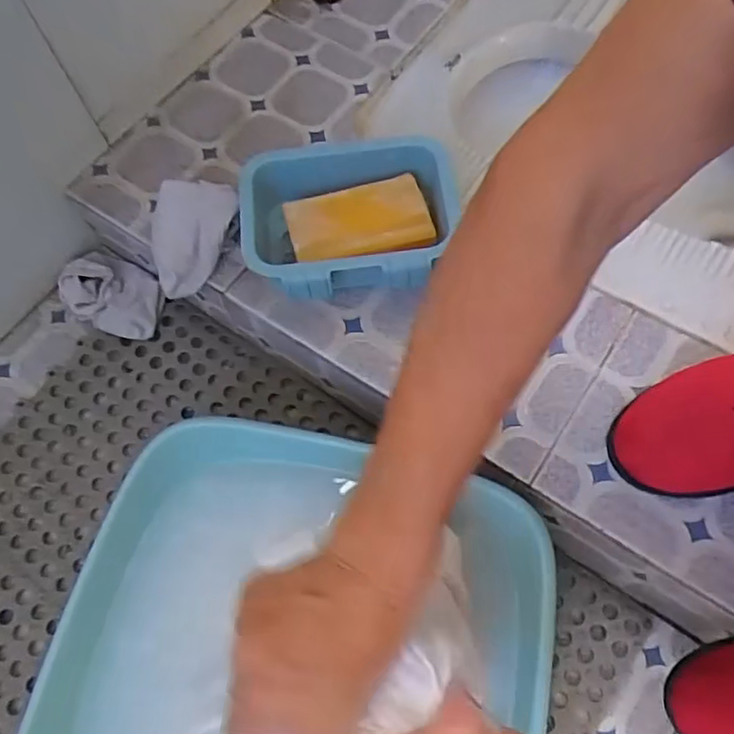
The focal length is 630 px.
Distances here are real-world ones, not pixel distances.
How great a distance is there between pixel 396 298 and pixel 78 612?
333 mm

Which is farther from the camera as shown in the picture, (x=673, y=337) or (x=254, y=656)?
(x=673, y=337)

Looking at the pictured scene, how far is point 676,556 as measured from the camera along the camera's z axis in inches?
17.36

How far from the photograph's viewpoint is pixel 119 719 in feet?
1.400

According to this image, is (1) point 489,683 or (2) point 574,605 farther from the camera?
(2) point 574,605

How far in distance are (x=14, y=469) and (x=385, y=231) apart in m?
0.395

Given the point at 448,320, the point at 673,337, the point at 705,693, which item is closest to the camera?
the point at 448,320

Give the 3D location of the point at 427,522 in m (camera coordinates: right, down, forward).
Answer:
(0.029, 0.075, 0.304)

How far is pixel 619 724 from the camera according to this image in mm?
495

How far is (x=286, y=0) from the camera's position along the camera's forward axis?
2.236 ft

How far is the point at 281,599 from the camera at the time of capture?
319mm

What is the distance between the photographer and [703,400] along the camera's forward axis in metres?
0.448

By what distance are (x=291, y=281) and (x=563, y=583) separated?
1.109ft

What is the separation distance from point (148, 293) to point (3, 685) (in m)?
0.356

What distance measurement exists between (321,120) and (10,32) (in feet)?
0.871

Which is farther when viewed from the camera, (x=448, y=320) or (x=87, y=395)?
(x=87, y=395)

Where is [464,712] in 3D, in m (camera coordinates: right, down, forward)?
(0.048, 0.169, 0.310)

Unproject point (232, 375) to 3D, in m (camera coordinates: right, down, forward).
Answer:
(-0.129, 0.008, 0.607)

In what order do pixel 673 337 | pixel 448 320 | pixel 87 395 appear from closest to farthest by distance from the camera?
pixel 448 320 < pixel 673 337 < pixel 87 395

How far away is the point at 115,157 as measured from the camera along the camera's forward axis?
1.976 feet

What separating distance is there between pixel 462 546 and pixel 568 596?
0.139m

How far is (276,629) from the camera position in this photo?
30.7 cm

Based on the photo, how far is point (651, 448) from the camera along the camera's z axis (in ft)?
1.449
